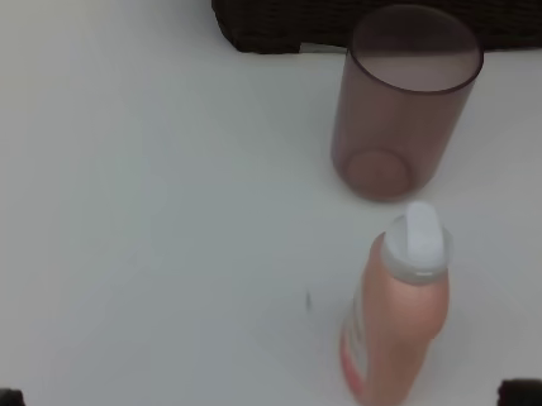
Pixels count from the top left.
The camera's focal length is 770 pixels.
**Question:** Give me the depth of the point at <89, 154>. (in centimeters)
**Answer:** Somewhere near 47.4 centimeters.

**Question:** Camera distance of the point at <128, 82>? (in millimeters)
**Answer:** About 512 millimeters from the camera.

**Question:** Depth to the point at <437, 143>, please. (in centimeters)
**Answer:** About 42.6 centimeters.

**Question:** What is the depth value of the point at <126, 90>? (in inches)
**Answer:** Looks like 20.0 inches.

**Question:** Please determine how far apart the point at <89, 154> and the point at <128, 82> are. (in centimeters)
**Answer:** Close to 6.6 centimeters.

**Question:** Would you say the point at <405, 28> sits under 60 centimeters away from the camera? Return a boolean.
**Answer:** true

